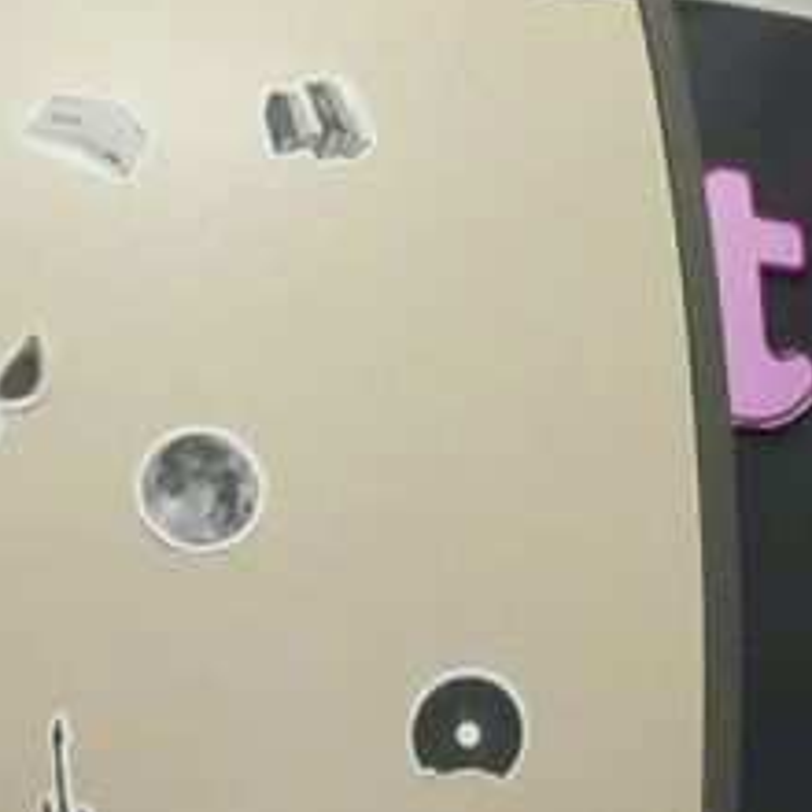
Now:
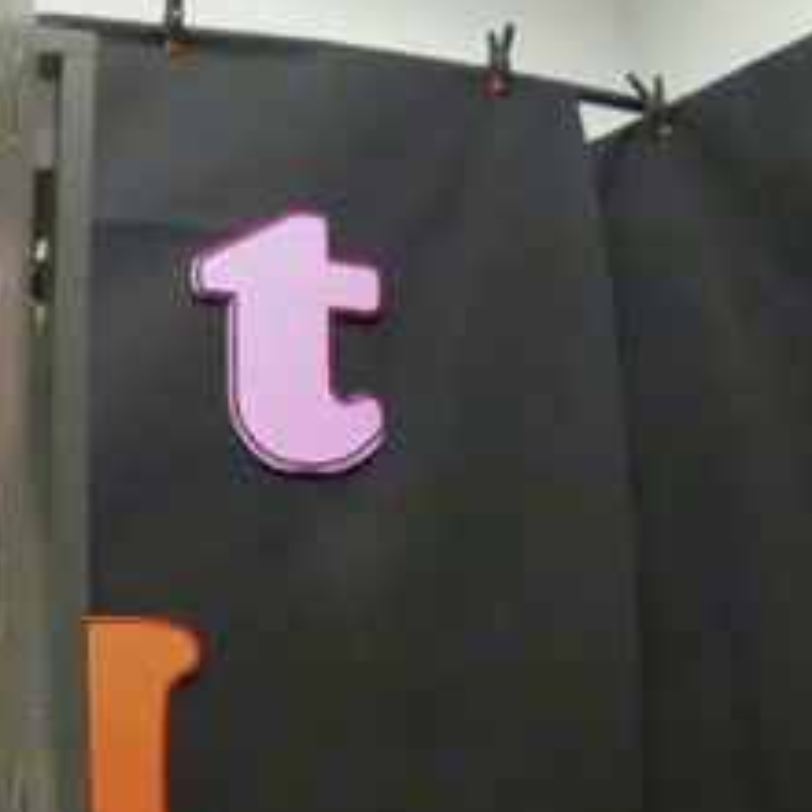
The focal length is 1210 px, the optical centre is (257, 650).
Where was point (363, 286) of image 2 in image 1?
[788, 242]
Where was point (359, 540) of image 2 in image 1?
[807, 496]
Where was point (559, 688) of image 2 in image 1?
out of view
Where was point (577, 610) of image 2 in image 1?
out of view
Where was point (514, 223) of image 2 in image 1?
out of view
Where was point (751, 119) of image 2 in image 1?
out of view
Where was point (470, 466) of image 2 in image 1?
out of view
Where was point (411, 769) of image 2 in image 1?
out of view
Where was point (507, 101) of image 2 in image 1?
out of view
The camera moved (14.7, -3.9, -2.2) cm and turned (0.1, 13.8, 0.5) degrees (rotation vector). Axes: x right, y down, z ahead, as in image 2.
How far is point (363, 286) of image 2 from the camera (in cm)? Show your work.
Match in image 1: (788, 242)
Lens distortion: too large to triangulate
Depth ≈ 114.4 cm
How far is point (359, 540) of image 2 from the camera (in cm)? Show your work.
Match in image 1: (807, 496)
Lens distortion: too large to triangulate
Depth ≈ 112.6 cm
